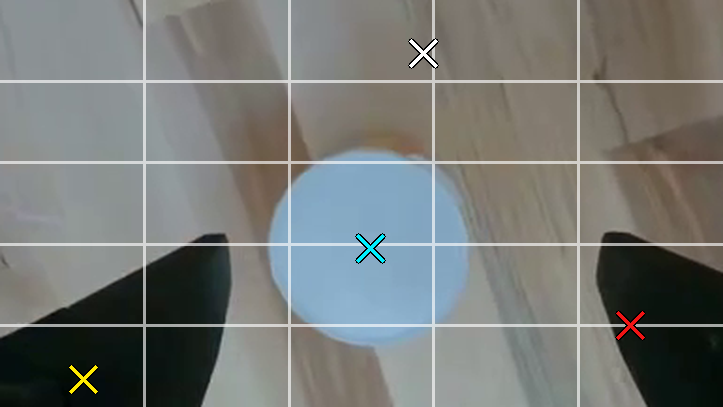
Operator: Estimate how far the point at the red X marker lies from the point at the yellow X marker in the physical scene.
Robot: 7.8 cm
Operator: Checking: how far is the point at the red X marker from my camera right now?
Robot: 9.7 cm
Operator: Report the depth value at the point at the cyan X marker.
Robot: 13.6 cm
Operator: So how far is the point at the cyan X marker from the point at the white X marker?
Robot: 8.1 cm
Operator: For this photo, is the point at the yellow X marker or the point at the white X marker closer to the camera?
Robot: the point at the yellow X marker
